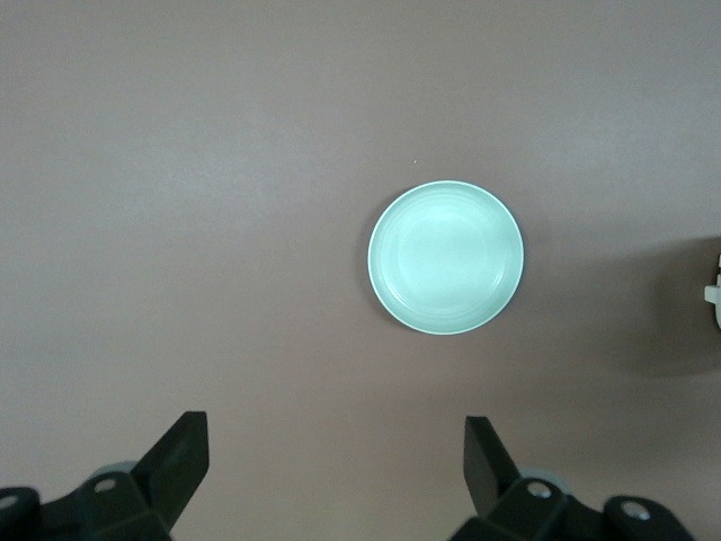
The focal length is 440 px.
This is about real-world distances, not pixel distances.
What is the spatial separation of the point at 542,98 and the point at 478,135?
84mm

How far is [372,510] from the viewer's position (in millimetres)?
586

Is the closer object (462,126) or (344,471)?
(462,126)

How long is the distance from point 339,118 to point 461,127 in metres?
0.15

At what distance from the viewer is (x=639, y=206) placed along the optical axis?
52.1cm

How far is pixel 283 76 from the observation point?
51.7 cm

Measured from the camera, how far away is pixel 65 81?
1.734 ft

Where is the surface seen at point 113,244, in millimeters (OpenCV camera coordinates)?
(-319, -41, 554)

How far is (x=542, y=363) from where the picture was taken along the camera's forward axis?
21.74 inches

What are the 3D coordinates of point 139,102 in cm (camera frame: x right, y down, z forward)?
(-27.3, -21.2, 52.9)

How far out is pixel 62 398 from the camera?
1.922 ft

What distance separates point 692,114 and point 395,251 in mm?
378

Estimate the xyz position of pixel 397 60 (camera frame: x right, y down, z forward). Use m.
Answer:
(0.039, -0.254, 0.511)

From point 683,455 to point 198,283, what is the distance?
0.66 metres

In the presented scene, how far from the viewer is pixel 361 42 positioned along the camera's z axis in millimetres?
509

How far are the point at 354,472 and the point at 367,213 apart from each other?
13.49 inches

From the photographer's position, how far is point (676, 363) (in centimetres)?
54.4

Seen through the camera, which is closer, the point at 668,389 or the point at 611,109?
the point at 611,109

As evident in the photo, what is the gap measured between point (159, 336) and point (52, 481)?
27.7 centimetres

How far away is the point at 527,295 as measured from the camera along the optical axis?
54.3 centimetres

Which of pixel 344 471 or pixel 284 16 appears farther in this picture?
pixel 344 471
